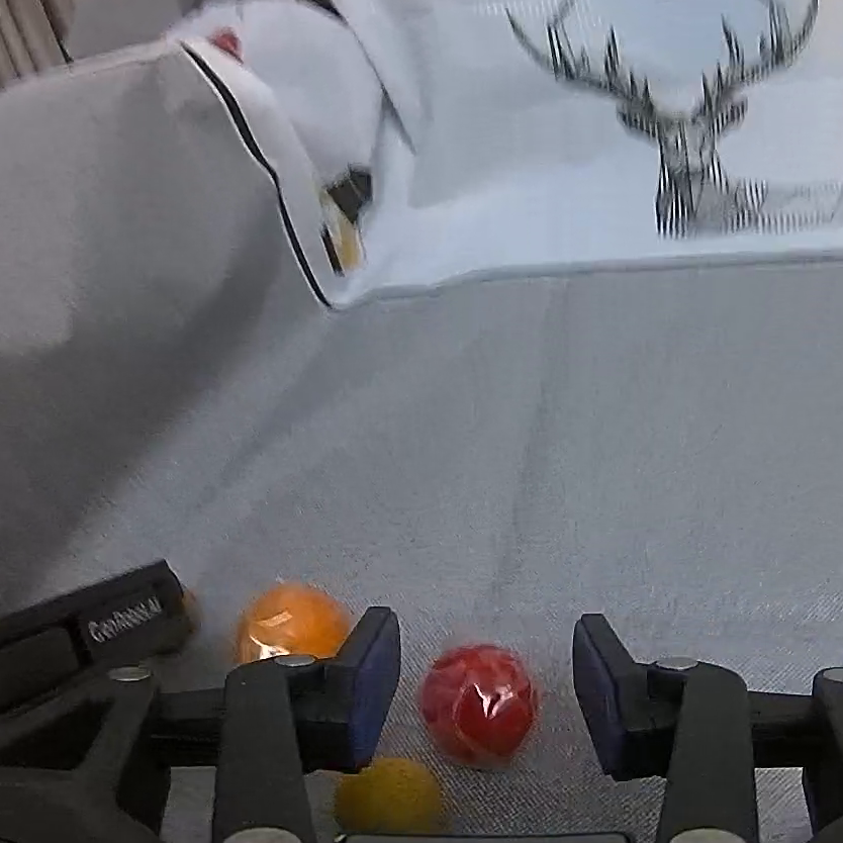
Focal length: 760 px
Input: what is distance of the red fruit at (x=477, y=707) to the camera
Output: I'd say 18.1 cm.
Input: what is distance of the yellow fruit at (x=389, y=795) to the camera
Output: I'd say 17.1 cm.
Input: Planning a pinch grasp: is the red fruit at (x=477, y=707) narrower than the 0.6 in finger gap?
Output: nope
